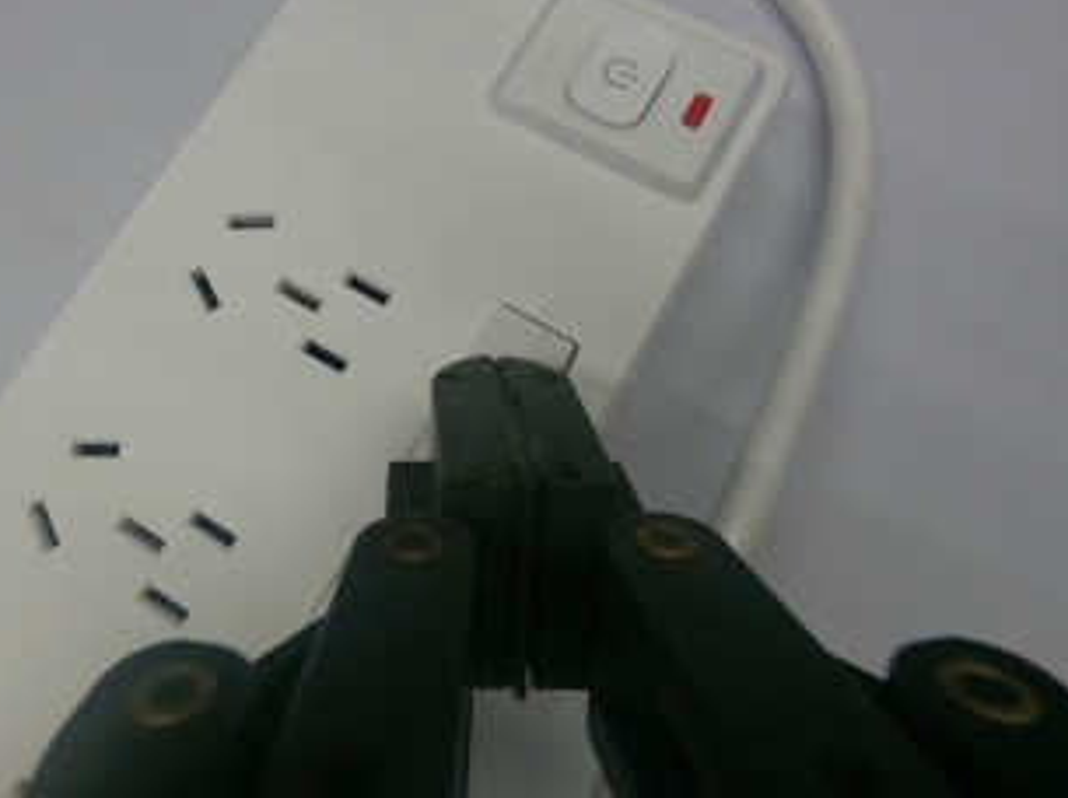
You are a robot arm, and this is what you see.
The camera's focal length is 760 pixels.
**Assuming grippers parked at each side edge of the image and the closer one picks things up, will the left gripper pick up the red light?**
no

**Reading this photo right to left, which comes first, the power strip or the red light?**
the red light

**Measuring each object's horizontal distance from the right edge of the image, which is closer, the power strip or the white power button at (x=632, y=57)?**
the white power button

